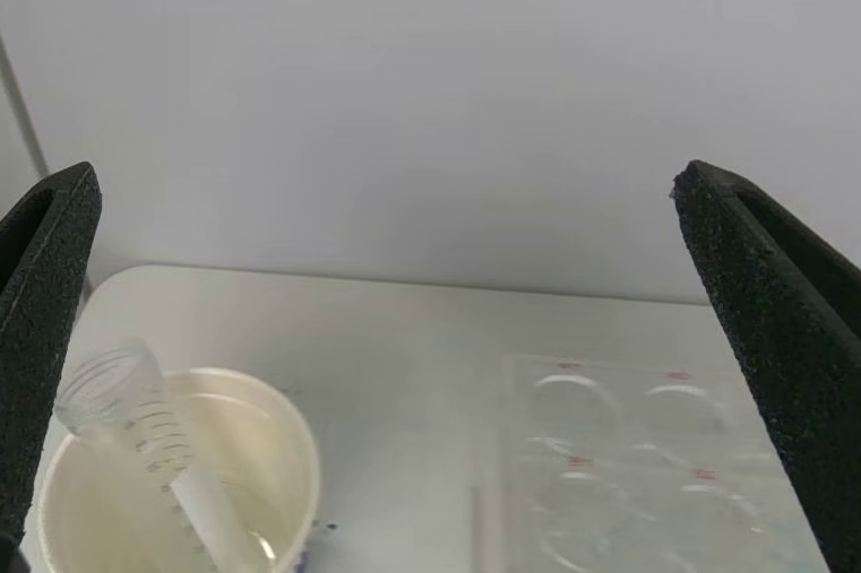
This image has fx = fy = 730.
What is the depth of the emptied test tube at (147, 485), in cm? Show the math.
Actual span: about 2.8 cm
Edges: (116, 503), (198, 458)
Span in pixels = sqrt((198 - 116)^2 + (503 - 458)^2) = 94 px
Depth = focal length * actual span / span in pixels = 730 * 2.8 / 94 = 21.7 cm
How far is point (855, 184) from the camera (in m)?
0.31
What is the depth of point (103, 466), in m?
0.23
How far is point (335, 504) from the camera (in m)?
0.30
